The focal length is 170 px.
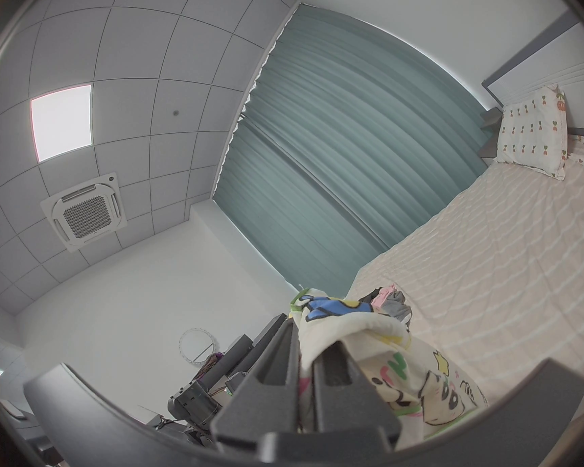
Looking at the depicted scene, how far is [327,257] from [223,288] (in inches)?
67.93

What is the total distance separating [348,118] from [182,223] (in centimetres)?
316.4

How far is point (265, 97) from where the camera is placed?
178.9 cm

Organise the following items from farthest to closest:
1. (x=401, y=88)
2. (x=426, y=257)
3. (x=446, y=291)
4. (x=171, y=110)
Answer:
1. (x=171, y=110)
2. (x=401, y=88)
3. (x=426, y=257)
4. (x=446, y=291)

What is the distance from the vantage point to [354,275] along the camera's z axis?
221.5 cm

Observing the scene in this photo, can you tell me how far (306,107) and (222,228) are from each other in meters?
2.25

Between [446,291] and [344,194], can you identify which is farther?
[344,194]

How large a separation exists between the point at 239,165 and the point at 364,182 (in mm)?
1814

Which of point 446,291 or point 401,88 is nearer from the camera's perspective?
point 446,291

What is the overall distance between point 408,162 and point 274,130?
1543 mm

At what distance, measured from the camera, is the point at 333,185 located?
184.6 cm

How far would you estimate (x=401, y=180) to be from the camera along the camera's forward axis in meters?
1.46

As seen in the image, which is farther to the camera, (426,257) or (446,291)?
(426,257)

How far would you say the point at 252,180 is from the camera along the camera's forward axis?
2.45m

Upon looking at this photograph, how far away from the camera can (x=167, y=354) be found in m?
1.72

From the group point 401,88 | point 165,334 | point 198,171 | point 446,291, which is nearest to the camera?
point 446,291

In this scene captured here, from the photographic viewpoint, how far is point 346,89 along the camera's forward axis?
1.33m

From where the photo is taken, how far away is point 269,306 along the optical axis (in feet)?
8.88

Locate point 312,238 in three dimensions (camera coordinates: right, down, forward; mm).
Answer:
(275, 71, 2321)

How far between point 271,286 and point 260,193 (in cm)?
145.3

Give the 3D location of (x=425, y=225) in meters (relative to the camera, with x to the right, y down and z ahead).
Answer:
(1.089, -0.060, 1.204)

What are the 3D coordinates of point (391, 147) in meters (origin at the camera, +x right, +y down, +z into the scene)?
(0.929, -0.807, 1.382)

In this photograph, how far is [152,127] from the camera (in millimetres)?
1340
